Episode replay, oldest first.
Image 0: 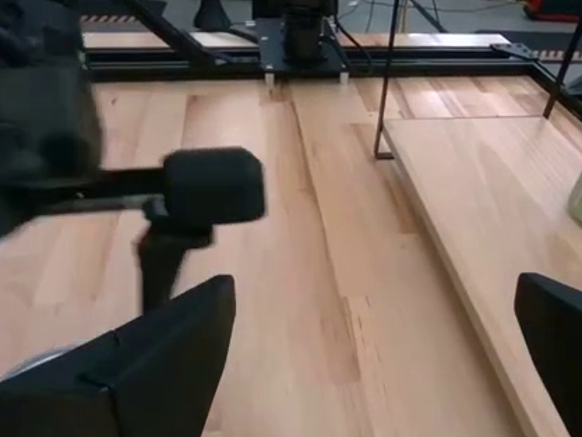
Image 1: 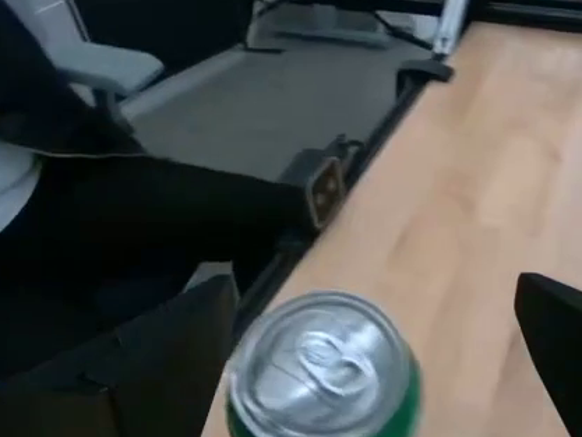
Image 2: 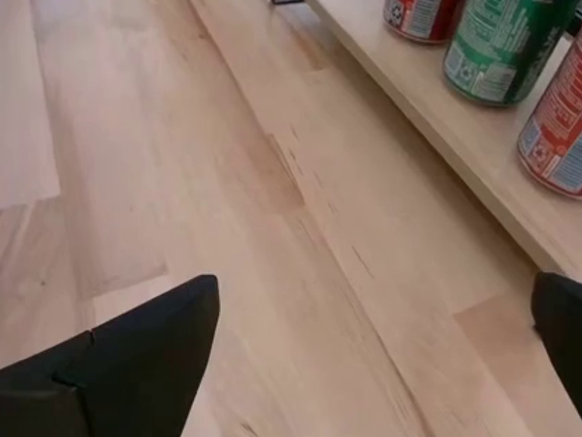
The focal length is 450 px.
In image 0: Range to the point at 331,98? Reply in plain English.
About 61.7 cm from the camera.
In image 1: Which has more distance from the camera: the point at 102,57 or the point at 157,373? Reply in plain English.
Farther: the point at 102,57
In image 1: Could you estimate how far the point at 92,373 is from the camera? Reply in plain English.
Estimated at 6.4 cm.
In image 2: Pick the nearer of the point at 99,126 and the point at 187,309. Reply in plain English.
The closer one is the point at 187,309.
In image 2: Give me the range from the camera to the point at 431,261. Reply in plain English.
It's about 27.4 cm away.
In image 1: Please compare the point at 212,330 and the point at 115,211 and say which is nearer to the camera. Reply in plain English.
The point at 212,330, by the look of it.
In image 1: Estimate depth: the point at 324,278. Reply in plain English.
Approximately 31.1 cm.
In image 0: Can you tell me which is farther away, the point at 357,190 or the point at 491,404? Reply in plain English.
That would be the point at 357,190.
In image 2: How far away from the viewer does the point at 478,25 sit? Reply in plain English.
26.5 cm.
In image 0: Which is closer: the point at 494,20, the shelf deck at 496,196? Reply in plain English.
The closer one is the shelf deck at 496,196.
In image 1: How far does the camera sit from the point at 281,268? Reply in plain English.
The depth is 31.8 cm.
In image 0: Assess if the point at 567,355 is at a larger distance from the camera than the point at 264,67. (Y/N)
N
